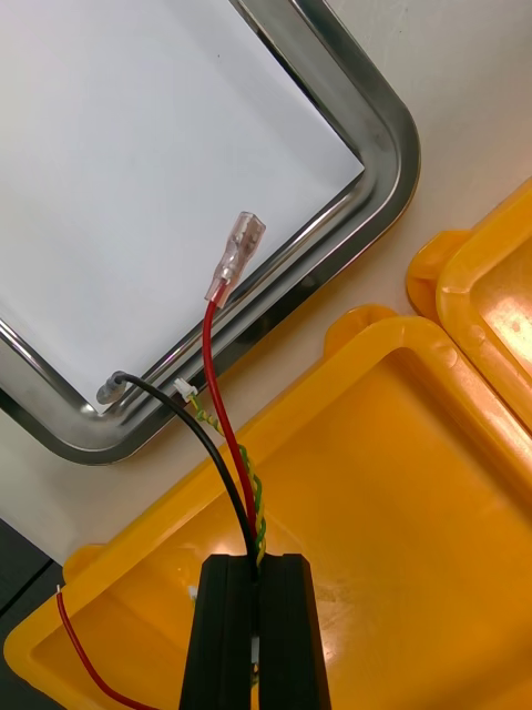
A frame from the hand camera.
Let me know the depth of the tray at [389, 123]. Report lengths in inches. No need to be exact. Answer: Approx. 8 inches.
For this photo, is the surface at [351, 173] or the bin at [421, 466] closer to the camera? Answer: The surface at [351, 173].
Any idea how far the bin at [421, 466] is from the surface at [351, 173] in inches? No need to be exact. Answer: Approx. 7 inches.
